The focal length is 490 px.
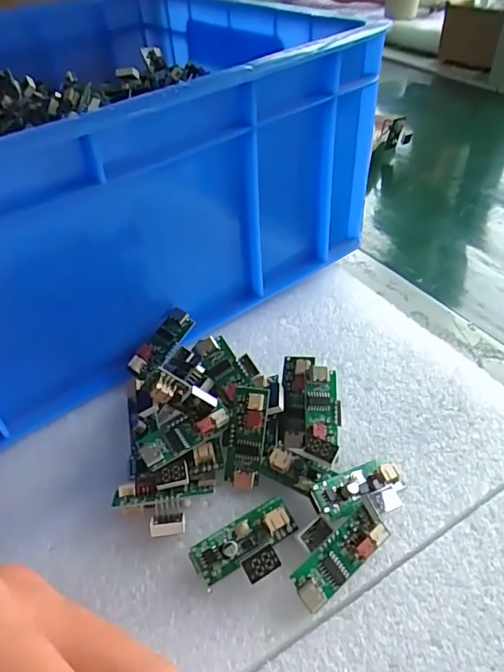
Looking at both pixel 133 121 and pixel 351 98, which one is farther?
pixel 351 98

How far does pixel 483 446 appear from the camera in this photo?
0.672 ft

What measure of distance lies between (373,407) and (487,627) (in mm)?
93

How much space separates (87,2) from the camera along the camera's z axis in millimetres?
371

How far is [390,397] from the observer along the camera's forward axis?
0.23 meters

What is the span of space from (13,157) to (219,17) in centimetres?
23.6

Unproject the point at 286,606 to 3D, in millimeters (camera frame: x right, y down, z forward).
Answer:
(12, 90, 165)

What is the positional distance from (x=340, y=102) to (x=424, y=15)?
773 millimetres

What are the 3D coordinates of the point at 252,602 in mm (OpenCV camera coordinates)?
(0, 89, 165)

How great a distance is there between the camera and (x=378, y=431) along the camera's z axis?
214 millimetres

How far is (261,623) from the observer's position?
0.525ft

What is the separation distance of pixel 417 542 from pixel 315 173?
0.615 feet

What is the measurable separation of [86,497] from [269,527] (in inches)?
2.99

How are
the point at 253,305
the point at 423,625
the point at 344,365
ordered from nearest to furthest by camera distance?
1. the point at 423,625
2. the point at 344,365
3. the point at 253,305

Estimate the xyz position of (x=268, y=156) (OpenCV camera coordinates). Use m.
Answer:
(0.008, -0.086, 0.235)

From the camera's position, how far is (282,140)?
23.3 cm

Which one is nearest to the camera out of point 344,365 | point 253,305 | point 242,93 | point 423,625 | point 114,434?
point 423,625

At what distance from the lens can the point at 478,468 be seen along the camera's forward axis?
197mm

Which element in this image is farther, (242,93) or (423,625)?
(242,93)

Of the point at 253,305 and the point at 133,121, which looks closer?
the point at 133,121

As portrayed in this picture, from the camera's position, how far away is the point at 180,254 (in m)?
0.25

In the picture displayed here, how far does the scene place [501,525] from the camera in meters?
0.18

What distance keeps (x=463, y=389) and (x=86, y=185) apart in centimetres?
18.3
